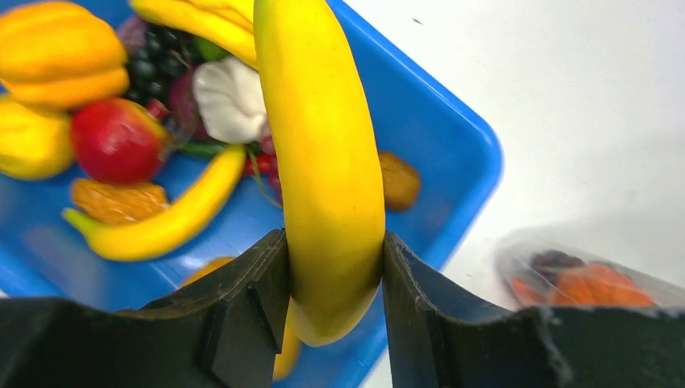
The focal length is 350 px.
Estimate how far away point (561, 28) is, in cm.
50.1
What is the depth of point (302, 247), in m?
0.125
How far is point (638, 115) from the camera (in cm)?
49.5
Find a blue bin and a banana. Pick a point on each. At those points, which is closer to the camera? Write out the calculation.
Blue bin: at (455, 153), depth ≈ 31.4 cm
Banana: at (319, 145), depth ≈ 11.2 cm
Comparison: 11.2 < 31.4
Closer to the camera: banana
